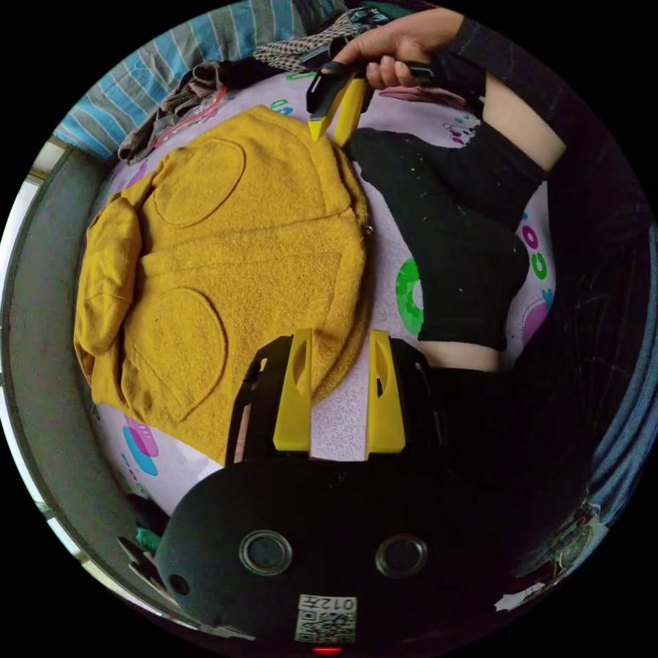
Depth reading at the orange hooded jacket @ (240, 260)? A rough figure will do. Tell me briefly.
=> Its depth is about 224 millimetres.
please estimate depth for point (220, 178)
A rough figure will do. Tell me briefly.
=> About 221 millimetres.
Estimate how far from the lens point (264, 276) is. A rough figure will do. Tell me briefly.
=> Somewhere near 222 millimetres.
